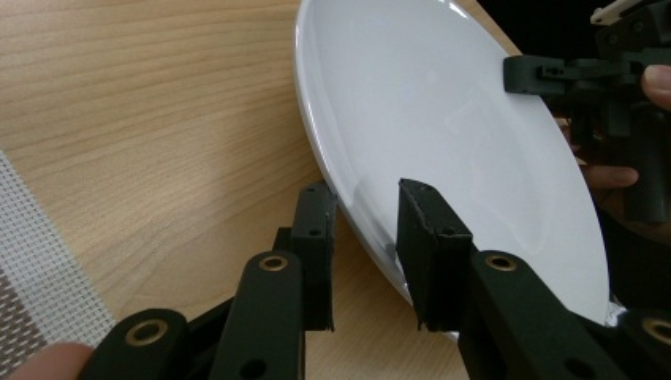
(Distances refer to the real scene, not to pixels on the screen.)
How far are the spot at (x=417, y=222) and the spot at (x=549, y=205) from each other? Looks like 175 mm.
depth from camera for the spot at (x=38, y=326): Maybe 89 mm.
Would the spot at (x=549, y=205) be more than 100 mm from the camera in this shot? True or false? True
